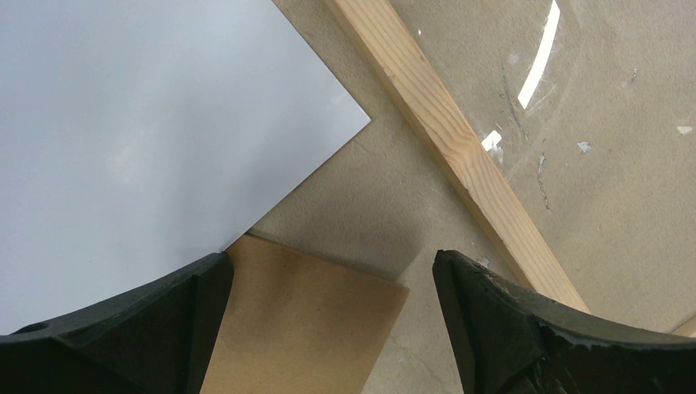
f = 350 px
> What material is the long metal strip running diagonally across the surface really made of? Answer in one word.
Wood
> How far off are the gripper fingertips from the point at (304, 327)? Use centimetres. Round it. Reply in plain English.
It's 4 centimeters.
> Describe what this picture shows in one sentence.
Two black gripper fingers reach over a brown, paper-like surface holding a smooth white panel, a flat brown piece, a long wooden strip and some small white scraps.
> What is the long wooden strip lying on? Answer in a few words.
A brown, paper-like surface
